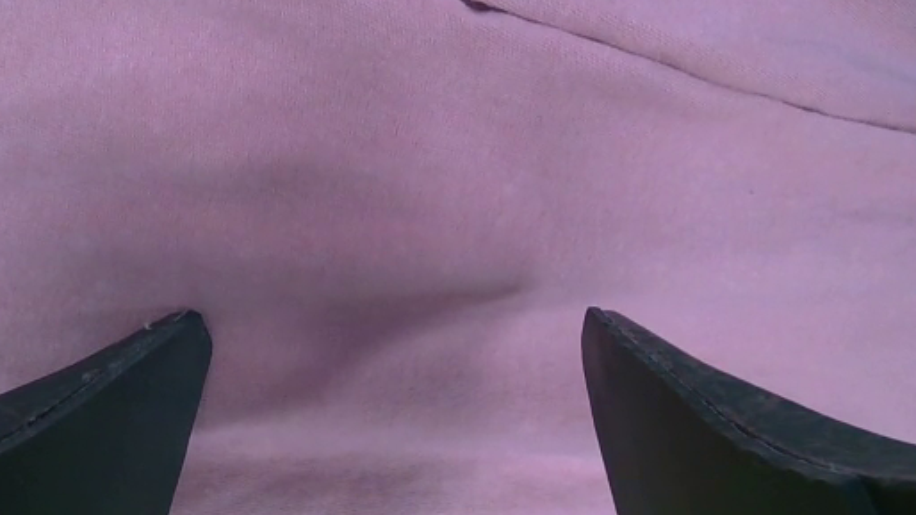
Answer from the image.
[request] Report the distance the cloth at x=389, y=89 lies ahead of the fingertips along the gripper's heading. Answer in mm.
[reply] 35
[request] Gripper pointing at the cloth at x=389, y=89 with under 20mm of offset from its axis? Answer yes or no.
[reply] No.
